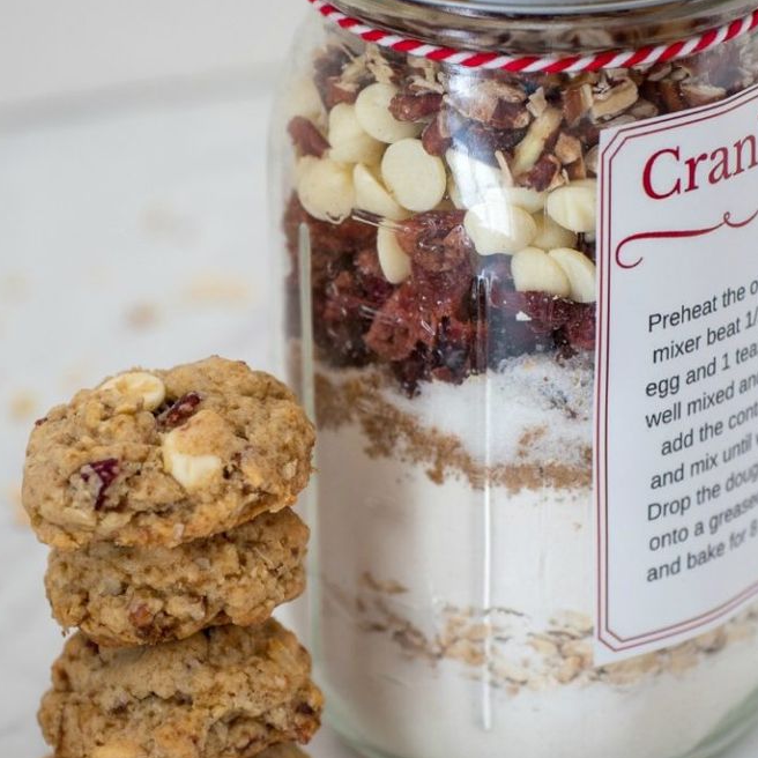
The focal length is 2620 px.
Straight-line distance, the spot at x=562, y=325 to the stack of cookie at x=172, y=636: 0.095 m.
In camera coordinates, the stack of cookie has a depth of 0.499 m.
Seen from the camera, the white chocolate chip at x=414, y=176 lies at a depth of 0.496 m.
